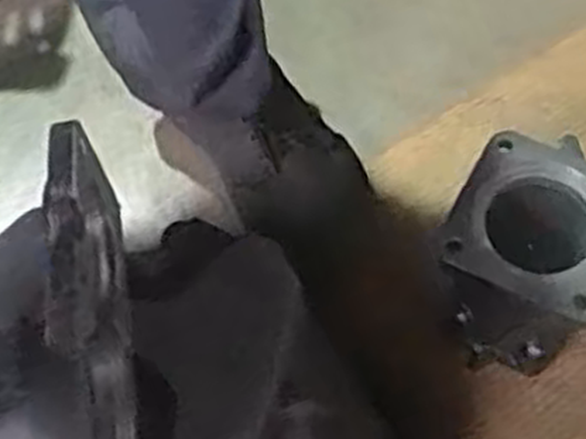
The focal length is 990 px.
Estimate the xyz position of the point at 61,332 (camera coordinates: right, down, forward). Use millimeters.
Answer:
(-99, 49, 444)

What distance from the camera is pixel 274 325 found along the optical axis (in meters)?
0.547

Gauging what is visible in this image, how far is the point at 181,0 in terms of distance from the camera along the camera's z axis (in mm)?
659

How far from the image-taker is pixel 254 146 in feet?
2.451

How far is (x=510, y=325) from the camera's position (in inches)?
27.00

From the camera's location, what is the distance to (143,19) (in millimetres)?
711

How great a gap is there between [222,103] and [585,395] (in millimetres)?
339

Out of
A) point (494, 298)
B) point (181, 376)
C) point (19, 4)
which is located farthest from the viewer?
point (19, 4)

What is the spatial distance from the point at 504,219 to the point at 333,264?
0.130 m

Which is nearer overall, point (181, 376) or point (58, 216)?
point (58, 216)

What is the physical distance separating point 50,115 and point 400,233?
320mm

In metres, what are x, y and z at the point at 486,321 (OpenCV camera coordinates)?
(0.137, 0.072, 0.695)

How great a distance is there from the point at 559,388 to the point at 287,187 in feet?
0.808

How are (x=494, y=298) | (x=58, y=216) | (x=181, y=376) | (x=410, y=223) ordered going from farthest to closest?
(x=410, y=223), (x=494, y=298), (x=181, y=376), (x=58, y=216)

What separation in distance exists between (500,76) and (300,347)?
38.6 centimetres

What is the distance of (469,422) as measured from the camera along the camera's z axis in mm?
691

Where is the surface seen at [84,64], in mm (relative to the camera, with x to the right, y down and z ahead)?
(-178, -134, 873)

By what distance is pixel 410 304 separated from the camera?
0.720m

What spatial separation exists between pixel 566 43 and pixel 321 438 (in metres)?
0.476

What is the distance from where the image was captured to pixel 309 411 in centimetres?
54.7

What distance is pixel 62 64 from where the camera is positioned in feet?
2.872
